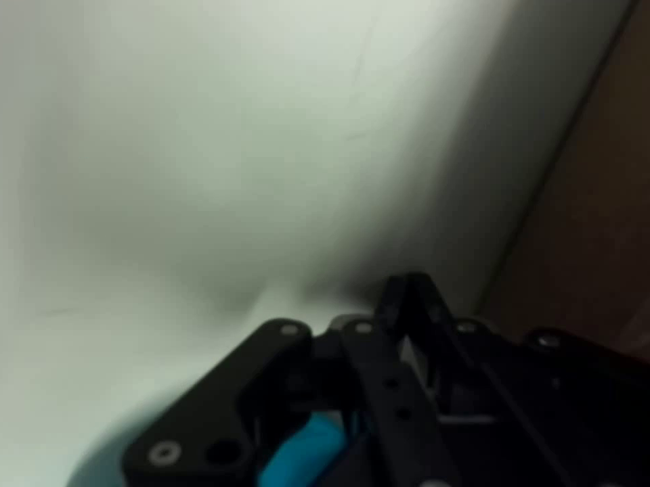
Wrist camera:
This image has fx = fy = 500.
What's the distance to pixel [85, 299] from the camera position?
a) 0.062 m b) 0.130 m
b
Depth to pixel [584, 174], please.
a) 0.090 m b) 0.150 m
b
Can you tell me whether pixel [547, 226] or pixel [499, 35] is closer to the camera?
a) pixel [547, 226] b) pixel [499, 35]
b
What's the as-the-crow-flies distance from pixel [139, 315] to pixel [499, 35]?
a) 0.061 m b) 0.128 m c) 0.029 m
b
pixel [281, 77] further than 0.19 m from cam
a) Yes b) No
b
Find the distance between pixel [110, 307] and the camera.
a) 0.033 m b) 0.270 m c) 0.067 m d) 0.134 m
d
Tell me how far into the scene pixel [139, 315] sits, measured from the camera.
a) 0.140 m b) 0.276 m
a
